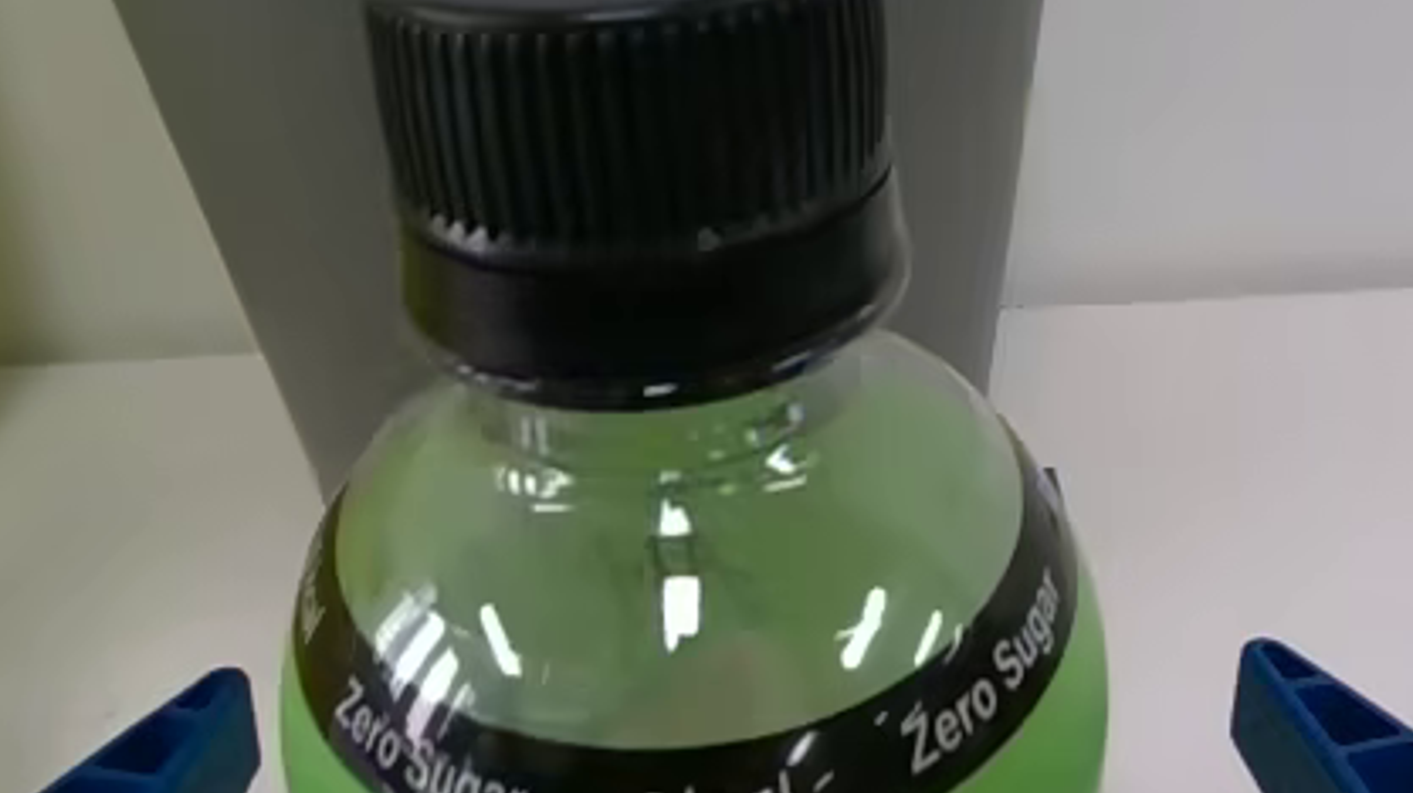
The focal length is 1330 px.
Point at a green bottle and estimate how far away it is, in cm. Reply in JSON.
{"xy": [699, 774], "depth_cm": 7.6}
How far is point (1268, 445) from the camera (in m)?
0.365
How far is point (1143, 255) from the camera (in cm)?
43.5
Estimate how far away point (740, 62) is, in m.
0.067
